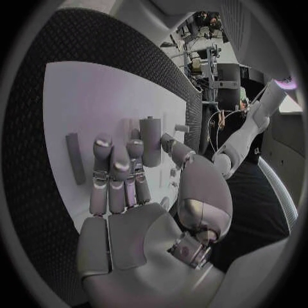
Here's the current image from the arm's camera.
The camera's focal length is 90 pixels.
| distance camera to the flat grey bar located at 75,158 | 7.5 centimetres |
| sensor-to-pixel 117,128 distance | 12.7 centimetres |
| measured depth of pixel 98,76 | 8.9 centimetres |
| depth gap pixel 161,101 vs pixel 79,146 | 10.6 centimetres |
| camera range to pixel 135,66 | 12.7 centimetres |
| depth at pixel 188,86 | 32.5 centimetres |
